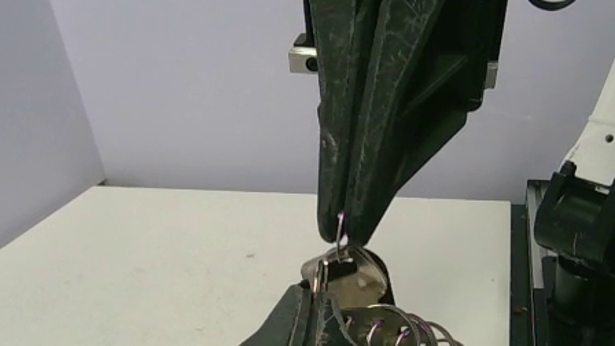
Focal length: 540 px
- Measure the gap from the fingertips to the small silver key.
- 1.3 centimetres
